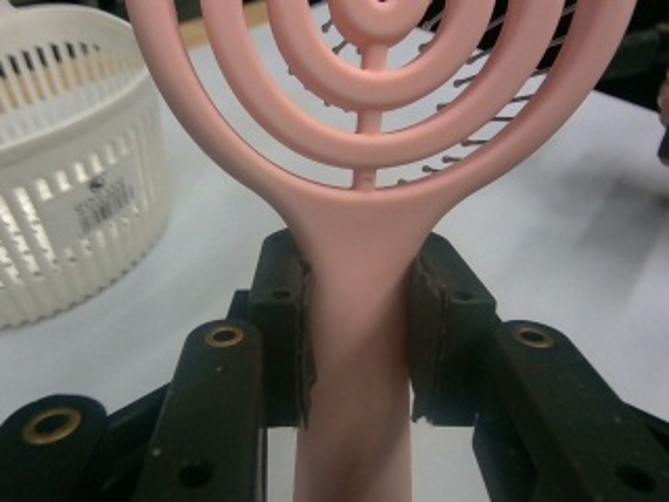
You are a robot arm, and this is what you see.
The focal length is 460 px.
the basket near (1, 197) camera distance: 0.17 metres
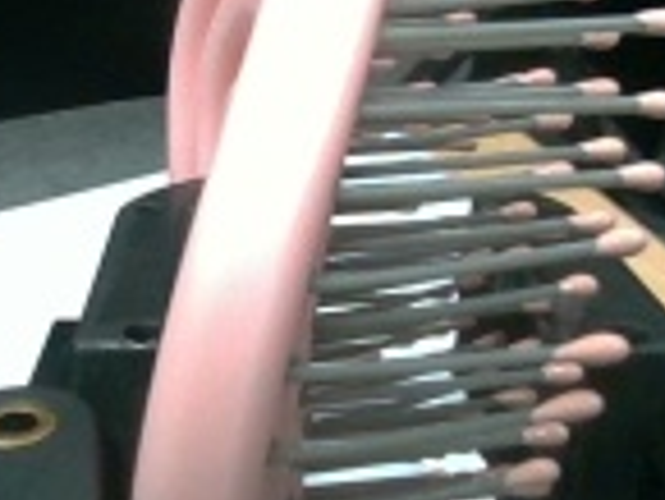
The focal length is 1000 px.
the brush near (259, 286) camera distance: 0.06 metres
